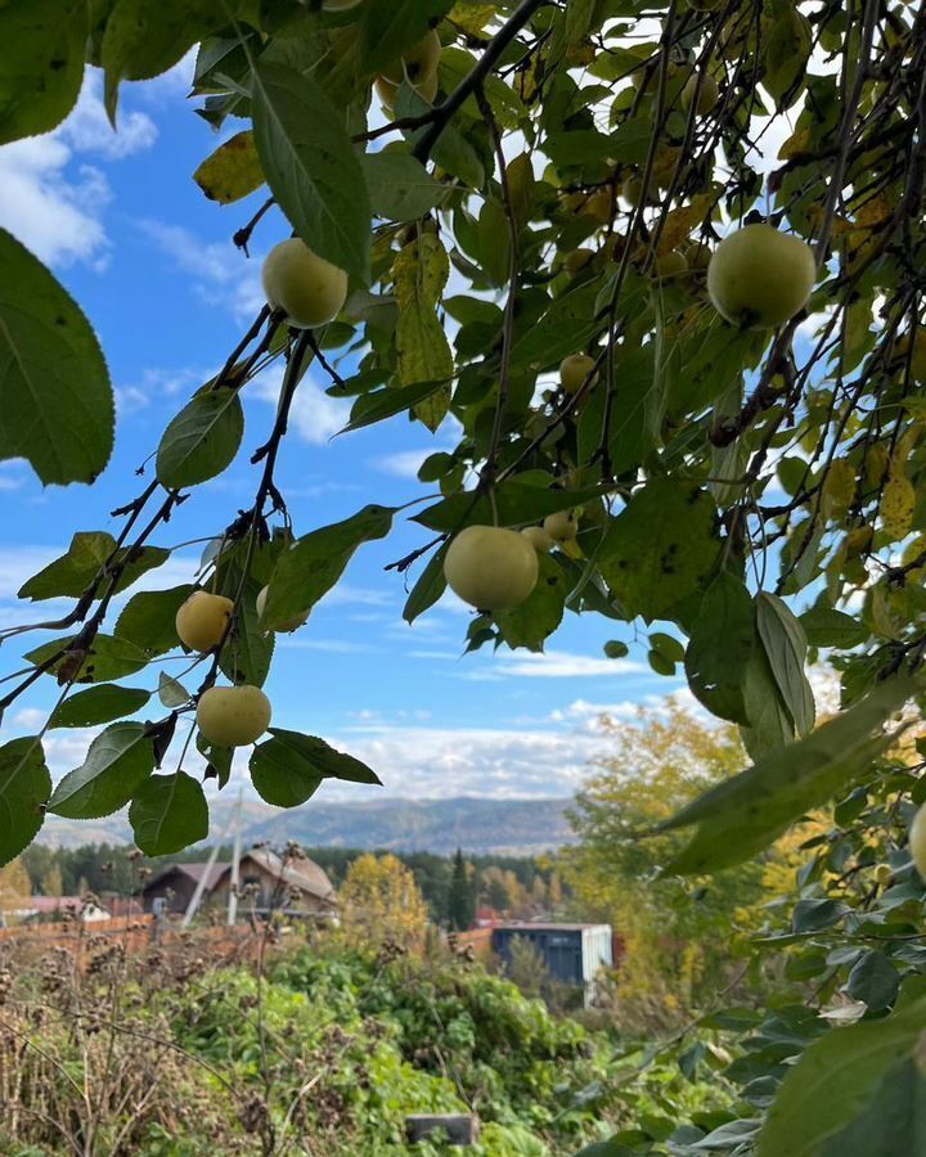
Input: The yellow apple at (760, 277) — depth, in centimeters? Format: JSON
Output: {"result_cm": 42.6}
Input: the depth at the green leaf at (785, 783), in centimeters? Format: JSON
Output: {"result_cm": 38.3}
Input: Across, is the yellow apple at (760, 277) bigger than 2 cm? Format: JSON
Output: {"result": true}
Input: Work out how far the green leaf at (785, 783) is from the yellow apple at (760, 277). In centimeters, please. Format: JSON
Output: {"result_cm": 16.7}
